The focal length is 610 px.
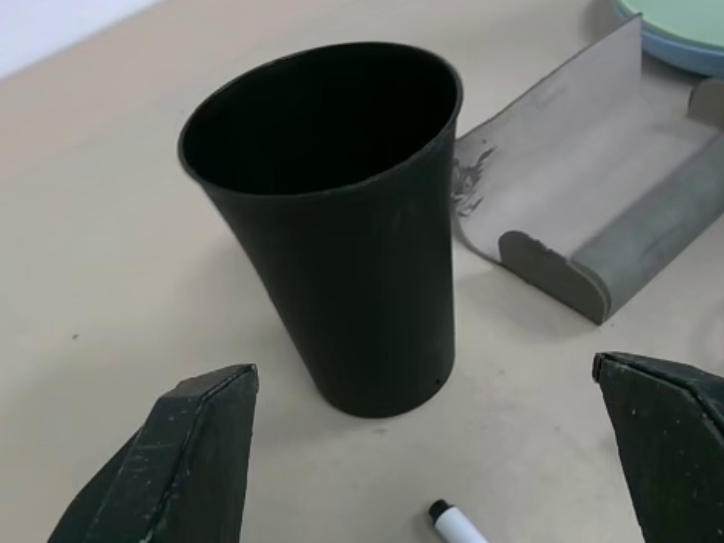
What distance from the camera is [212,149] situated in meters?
0.168

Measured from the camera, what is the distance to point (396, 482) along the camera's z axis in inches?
7.16

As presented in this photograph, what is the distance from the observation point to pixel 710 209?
22.8 cm

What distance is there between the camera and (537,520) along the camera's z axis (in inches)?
6.48

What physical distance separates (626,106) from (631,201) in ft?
0.215

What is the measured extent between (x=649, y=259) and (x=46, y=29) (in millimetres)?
487

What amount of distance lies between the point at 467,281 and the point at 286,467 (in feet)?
0.329

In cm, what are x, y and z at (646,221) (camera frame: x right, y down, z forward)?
(10.0, -1.7, 21.2)

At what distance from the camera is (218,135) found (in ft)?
0.564

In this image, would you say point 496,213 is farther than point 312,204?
Yes

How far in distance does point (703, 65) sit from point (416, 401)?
0.234 m

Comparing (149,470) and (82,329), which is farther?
(82,329)

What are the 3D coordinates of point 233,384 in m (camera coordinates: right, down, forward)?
(-0.019, 0.017, 0.091)

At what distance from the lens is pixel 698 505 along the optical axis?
72 mm

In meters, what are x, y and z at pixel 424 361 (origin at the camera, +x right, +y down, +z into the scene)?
(0.020, 0.028, 0.189)

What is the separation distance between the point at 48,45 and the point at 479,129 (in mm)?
410

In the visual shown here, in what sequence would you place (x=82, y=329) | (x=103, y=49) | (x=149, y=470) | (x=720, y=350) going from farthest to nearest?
(x=103, y=49) > (x=82, y=329) > (x=720, y=350) > (x=149, y=470)

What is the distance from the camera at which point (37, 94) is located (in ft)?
1.425

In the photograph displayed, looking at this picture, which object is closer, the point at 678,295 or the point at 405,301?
the point at 405,301

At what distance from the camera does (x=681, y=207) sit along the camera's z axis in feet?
0.717

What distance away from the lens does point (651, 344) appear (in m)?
0.205

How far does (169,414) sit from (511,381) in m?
0.149

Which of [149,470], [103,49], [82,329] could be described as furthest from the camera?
[103,49]
